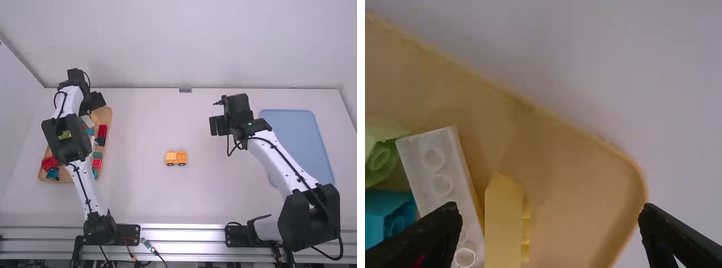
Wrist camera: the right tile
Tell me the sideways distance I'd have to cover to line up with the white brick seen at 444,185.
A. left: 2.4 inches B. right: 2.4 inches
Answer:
A. left: 2.4 inches
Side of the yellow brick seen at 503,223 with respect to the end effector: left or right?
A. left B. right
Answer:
A. left
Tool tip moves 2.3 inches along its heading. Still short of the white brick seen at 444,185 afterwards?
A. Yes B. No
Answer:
B. No
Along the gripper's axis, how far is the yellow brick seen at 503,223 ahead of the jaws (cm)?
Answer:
1.1 centimeters
